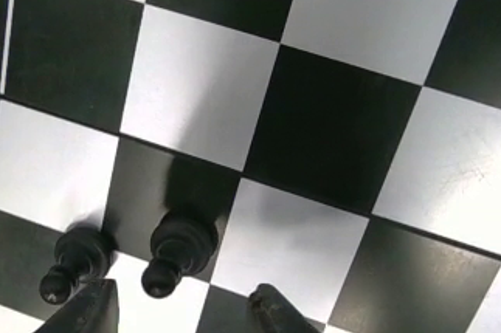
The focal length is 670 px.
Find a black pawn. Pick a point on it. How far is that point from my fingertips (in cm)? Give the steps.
Where the fingertips would meet: at (176, 289), depth: about 14.9 cm
Black pawn: at (182, 245), depth: about 16.4 cm
Forward = object depth - fingertip depth = 16.4 - 14.9 = 1.5 cm
Right of the fingertips: about 0.1 cm
Down from the fingertips: about -0.9 cm
Distance = sqrt(forward^2 + right^2 + down^2) = sqrt(1.5^2 + 0.1^2 + (-0.9)^2) = 1.8 cm
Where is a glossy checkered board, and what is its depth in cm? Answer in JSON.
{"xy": [487, 95], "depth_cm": 13.9}
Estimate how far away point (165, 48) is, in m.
0.153
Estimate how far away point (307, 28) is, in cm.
14.3
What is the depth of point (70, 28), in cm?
15.7
